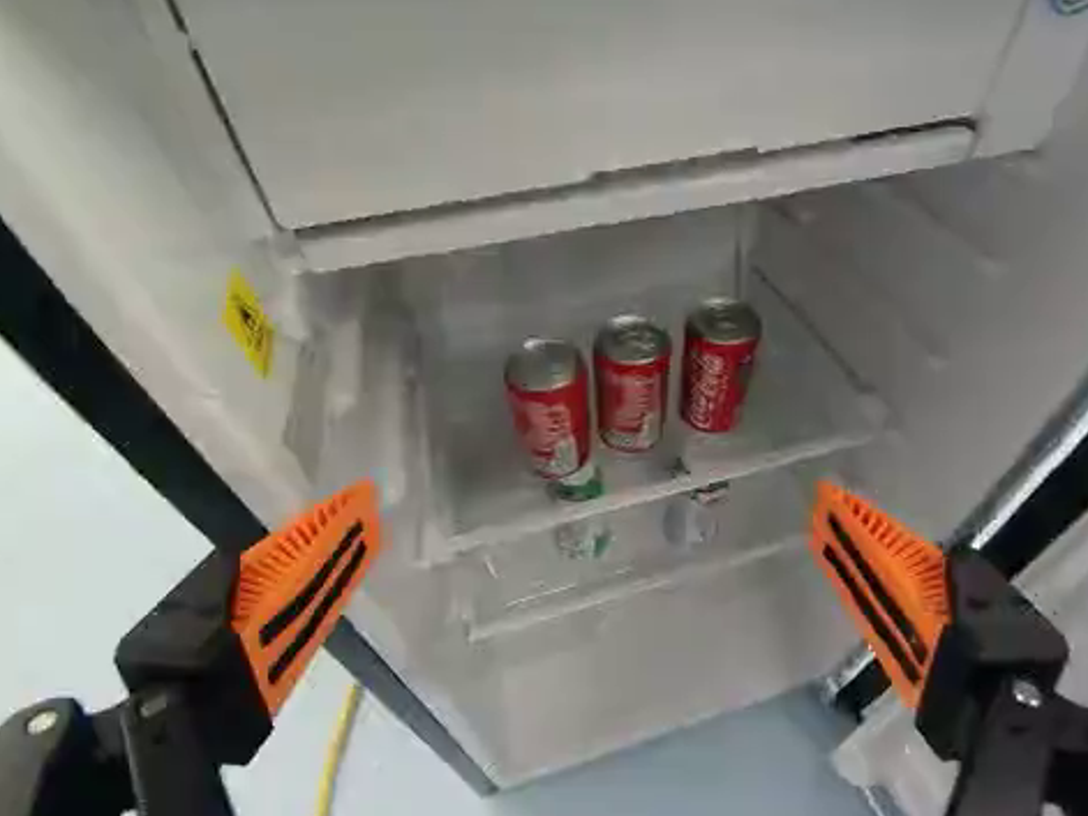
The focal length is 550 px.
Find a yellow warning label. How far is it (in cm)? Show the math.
Location: (246, 320)
Edge pixels: (228, 287), (269, 363)
Size in pixels = √((269 - 228)² + (363 - 287)²) = 86 px
Real size ≈ 3.1 cm
Distance from the camera = focal length · real size / size in pixels = 550 · 3.1 / 86 = 19.8 cm
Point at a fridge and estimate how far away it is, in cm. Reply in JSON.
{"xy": [282, 107], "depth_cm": 18.8}
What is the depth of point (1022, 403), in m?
0.350
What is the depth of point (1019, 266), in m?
0.327
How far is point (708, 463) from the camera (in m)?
0.484
